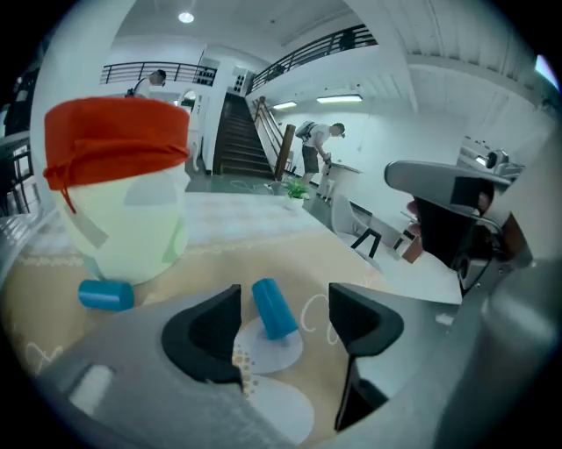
1. How far into the scene is the surface at [227, 330], counting from the camera in metres?
0.062 metres
2. How far into the scene is the surface at [310, 156], counting from the camera in metres?
2.159 metres
3. How far into the scene is the short cylinder @ [274, 310], counting from the camera in metres?
0.115 metres
4. How far into the scene is the surface at [231, 172], counting from the camera in metres?
2.452 metres
5. How far into the scene is the surface at [338, 330], counting from the camera in metres?
0.065 metres
6. How far into the scene is the surface at [237, 247], counting from the camera in metres?
0.216 metres
7. Estimate depth: the surface at [273, 292]. In metres, please.
0.131 metres
8. I'd like to know the distance between the surface at [338, 330] and the short cylinder @ [274, 310]. In metres, please.
0.069 metres
